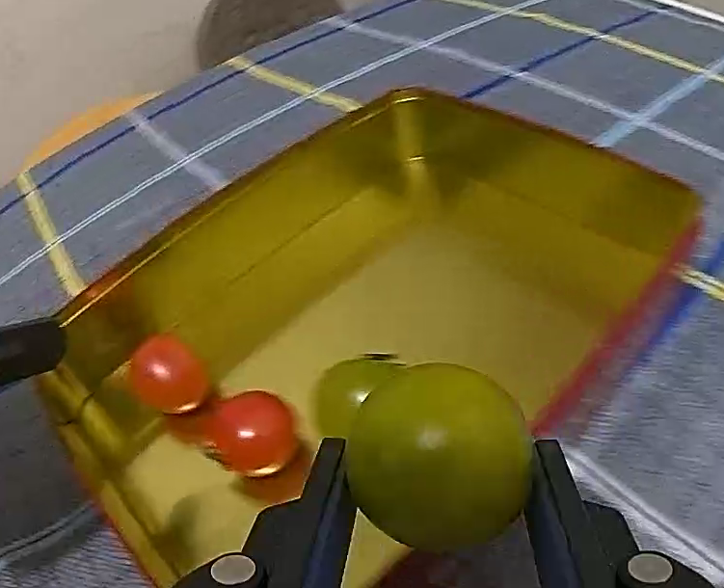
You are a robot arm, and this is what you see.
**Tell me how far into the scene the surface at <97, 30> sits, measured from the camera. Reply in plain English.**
The camera is separated from the surface at <97, 30> by 53.7 in.

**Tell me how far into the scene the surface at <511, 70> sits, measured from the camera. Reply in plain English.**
The camera is separated from the surface at <511, 70> by 16.0 in.

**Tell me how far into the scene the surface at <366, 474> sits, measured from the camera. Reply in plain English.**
The camera is separated from the surface at <366, 474> by 4.0 in.

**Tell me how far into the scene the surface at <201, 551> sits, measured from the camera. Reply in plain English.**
The camera is separated from the surface at <201, 551> by 7.7 in.

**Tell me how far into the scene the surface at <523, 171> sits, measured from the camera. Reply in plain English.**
The camera is separated from the surface at <523, 171> by 11.1 in.

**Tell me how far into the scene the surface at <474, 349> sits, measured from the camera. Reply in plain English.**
The camera is separated from the surface at <474, 349> by 9.3 in.

